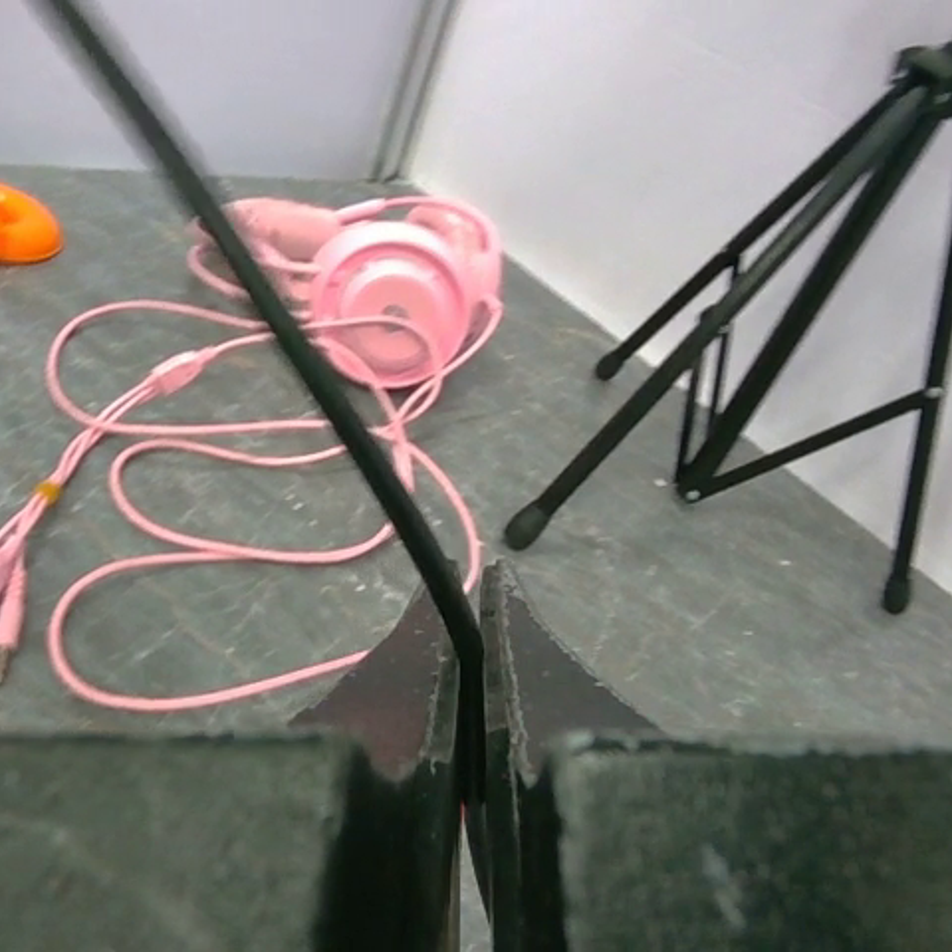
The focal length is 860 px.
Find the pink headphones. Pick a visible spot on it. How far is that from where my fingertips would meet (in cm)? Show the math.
Where the fingertips would meet: pixel (474, 575), depth ≈ 15.0 cm
Pink headphones: pixel (361, 266), depth ≈ 50.9 cm
Forward = object depth - fingertip depth = 50.9 - 15.0 = 35.9 cm
Right of the fingertips ≈ -7.1 cm
Down from the fingertips ≈ -14.3 cm
Straight-line distance = sqrt(forward^2 + right^2 + down^2) = sqrt(35.9^2 + (-7.1)^2 + (-14.3)^2) = 39.3 cm
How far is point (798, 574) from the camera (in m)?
0.57
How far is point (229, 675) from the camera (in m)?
0.35
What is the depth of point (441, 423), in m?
0.56
